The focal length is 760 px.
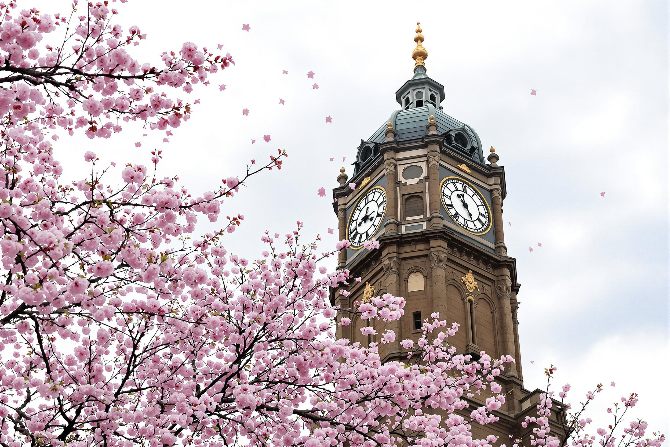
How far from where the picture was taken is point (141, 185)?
1152 centimetres

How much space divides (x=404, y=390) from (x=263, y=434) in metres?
2.83

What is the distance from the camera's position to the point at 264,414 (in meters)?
12.8

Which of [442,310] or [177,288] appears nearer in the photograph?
[177,288]

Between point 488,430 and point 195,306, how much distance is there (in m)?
27.0

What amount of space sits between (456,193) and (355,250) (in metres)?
7.06

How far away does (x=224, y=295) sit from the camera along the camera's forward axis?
49.7 feet

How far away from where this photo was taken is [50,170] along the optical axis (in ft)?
44.1

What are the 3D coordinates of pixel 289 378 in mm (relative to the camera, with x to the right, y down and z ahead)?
(-818, 2803, 13805)

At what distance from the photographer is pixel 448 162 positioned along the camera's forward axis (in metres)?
47.3

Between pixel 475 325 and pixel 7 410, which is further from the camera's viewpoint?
pixel 475 325

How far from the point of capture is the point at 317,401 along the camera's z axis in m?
14.6

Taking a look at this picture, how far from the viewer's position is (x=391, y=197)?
45125 mm

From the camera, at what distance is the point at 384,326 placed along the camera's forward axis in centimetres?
4184

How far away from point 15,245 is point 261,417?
21.6ft

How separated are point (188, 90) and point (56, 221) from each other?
264 cm

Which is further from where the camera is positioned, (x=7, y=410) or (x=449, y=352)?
(x=449, y=352)

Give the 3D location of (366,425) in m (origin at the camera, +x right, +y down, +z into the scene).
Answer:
(0.57, 3.68, 13.93)

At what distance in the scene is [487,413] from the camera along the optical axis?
37.3 metres

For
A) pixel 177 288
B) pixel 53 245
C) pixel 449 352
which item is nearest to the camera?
pixel 53 245

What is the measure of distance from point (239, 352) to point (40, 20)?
6439 mm

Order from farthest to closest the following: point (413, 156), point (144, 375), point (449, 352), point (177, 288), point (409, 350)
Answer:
point (413, 156) > point (409, 350) > point (449, 352) > point (144, 375) > point (177, 288)

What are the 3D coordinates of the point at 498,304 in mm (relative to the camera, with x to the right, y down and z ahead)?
(9463, 4673, 44094)
